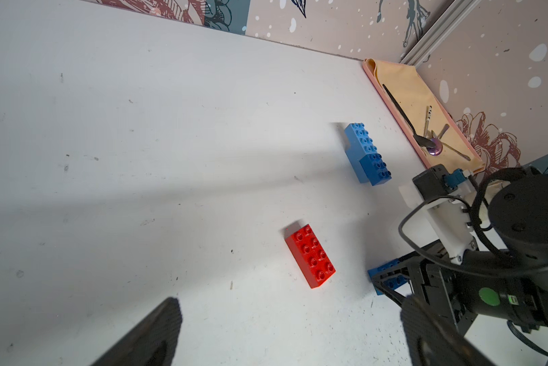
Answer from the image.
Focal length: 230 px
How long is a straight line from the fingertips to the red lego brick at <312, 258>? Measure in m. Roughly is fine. Roughly 0.19 metres.
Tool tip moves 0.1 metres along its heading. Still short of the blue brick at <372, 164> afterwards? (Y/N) Y.
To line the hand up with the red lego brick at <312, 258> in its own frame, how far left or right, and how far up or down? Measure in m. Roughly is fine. Right 0.03 metres, down 0.12 metres.
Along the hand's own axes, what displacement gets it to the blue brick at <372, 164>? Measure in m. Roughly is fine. Right 0.14 metres, down 0.07 metres, forward 0.29 metres.
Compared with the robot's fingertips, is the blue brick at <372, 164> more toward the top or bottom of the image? Top.
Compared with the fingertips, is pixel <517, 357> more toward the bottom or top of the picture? Bottom.
